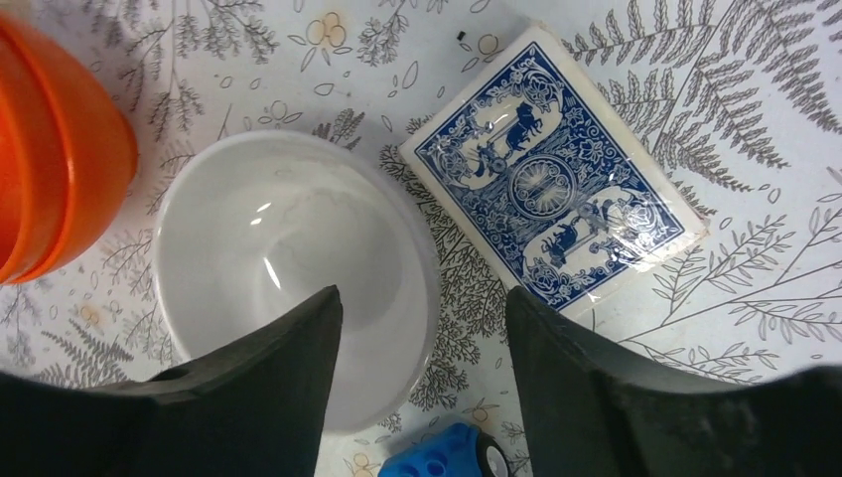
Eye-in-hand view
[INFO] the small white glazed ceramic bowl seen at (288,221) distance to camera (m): 0.19
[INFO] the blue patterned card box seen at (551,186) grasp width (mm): 88
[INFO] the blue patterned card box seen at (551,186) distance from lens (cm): 15
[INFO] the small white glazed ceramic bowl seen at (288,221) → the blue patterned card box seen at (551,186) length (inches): 4
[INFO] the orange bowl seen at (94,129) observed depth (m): 0.17
